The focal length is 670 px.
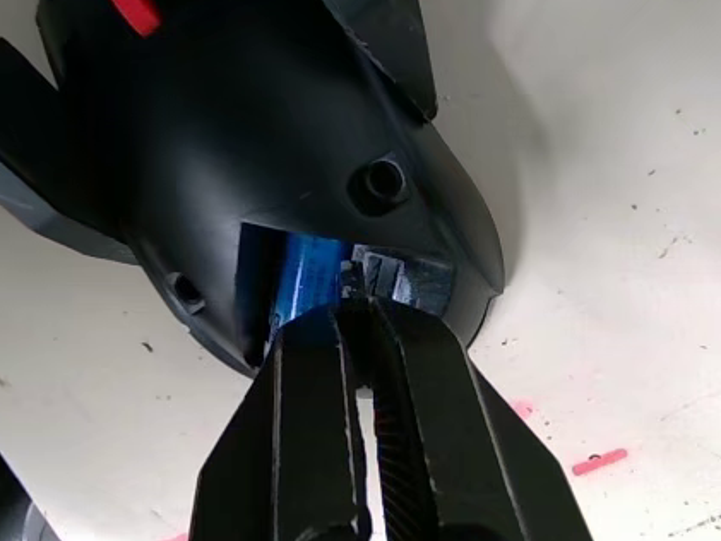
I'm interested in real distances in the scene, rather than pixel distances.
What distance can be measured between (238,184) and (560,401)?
0.258 ft

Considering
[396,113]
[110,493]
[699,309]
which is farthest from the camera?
[110,493]

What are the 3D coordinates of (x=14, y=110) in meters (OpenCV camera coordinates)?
(-0.059, -0.027, 0.107)

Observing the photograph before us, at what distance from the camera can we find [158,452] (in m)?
0.162

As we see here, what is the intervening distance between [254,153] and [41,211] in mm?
40

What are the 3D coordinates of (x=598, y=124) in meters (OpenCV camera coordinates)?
(0.042, -0.026, 0.123)

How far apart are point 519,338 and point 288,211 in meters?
0.057

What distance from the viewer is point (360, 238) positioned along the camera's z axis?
10.7 cm

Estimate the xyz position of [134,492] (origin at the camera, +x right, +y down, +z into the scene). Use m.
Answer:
(-0.059, 0.057, 0.167)

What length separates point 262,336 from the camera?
0.406ft

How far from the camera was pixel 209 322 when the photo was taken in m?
0.121

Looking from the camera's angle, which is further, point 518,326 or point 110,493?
point 110,493

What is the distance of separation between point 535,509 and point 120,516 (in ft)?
0.458

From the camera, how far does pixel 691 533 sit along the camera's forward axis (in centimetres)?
14.2

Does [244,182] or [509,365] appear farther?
[509,365]

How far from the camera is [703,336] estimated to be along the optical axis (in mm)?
131

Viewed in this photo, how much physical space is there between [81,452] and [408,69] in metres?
0.129

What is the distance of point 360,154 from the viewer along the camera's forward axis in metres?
0.104

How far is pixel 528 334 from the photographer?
0.446ft

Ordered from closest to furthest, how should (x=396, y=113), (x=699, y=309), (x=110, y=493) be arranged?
(x=396, y=113) < (x=699, y=309) < (x=110, y=493)

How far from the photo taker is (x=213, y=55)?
0.104m

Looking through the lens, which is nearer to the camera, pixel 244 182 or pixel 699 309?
pixel 244 182
